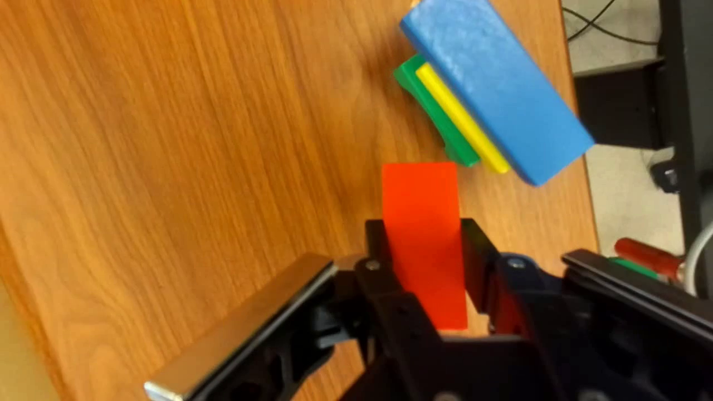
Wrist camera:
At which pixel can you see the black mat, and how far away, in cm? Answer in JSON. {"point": null, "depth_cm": null}
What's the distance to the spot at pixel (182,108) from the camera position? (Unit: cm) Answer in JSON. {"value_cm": 22.1}
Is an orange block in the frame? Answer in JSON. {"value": true}
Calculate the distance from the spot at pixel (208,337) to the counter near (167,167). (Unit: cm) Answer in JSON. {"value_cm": 15.8}
